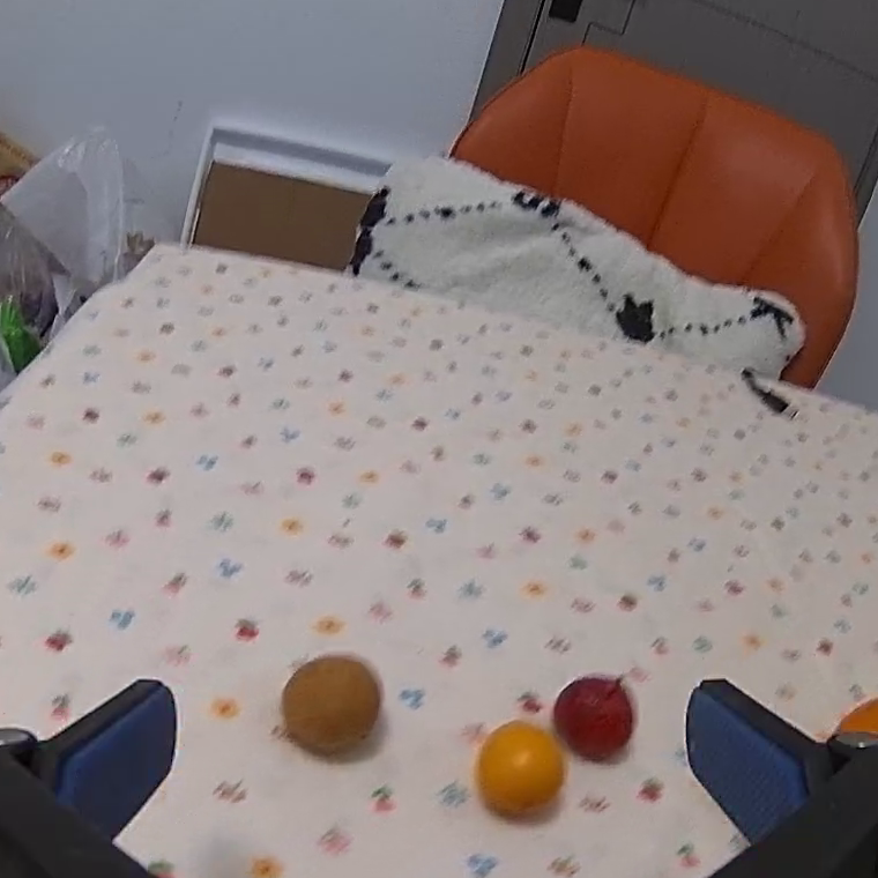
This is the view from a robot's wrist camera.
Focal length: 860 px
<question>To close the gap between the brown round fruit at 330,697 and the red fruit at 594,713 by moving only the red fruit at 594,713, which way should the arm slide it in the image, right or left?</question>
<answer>Left</answer>
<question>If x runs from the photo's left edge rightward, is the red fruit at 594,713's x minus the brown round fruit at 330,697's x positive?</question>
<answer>Yes</answer>
